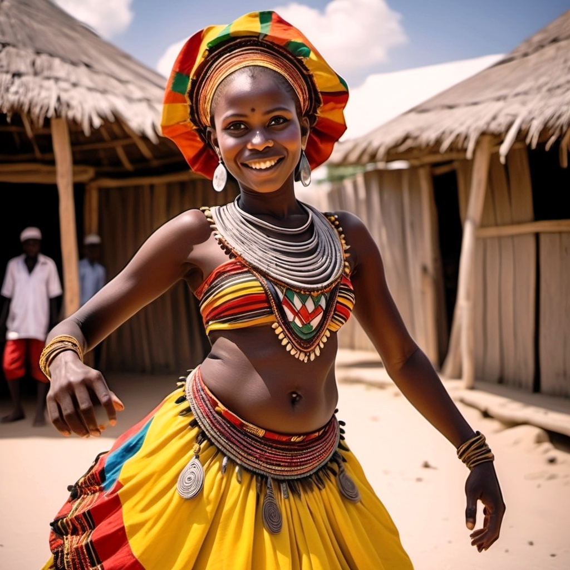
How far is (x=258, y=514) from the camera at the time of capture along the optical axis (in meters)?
1.73

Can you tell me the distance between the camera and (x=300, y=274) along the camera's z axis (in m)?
1.88

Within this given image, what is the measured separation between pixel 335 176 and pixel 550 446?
18253 millimetres

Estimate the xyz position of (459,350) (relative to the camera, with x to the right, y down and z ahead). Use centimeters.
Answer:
(190, 71, 742)

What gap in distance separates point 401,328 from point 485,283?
563 centimetres

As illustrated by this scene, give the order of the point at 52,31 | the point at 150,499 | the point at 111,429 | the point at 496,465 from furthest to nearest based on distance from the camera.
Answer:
the point at 52,31 > the point at 111,429 > the point at 496,465 > the point at 150,499

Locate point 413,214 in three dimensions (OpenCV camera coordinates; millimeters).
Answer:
(1612, -881, 8539)

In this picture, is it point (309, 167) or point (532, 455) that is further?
point (532, 455)

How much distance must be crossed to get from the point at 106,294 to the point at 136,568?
696 millimetres

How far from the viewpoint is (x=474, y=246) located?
7086 mm

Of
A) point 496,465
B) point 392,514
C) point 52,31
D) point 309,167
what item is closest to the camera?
point 309,167

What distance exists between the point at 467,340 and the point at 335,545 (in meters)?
5.45

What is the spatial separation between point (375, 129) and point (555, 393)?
3719 mm

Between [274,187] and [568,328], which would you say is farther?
[568,328]

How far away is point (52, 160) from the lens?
27.6 ft

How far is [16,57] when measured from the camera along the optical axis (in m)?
6.50

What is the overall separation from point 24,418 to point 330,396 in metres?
5.35

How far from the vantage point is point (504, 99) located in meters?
6.52

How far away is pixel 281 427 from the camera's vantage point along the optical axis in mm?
1831

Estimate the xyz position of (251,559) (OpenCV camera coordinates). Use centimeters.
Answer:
(-8, 66, 165)

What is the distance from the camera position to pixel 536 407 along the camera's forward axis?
6066 mm

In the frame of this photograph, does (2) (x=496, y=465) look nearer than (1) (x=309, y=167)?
No

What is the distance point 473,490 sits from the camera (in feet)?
6.48
